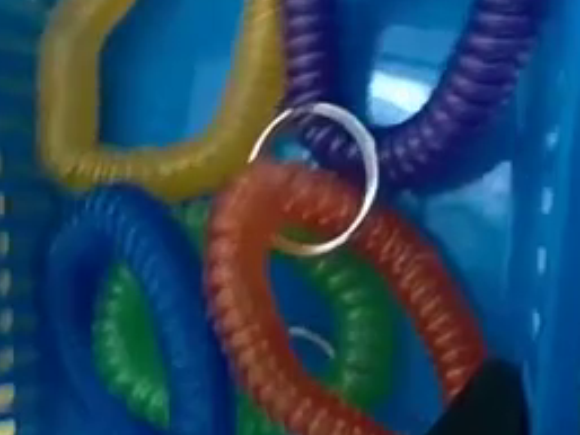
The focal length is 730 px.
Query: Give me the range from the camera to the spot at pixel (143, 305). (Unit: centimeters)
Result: 18.1
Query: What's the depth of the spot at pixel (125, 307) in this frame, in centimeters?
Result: 18.6
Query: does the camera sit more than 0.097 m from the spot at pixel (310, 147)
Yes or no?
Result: Yes.
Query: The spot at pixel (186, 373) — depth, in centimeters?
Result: 16.7
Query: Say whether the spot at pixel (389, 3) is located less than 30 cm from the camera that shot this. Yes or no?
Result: Yes.
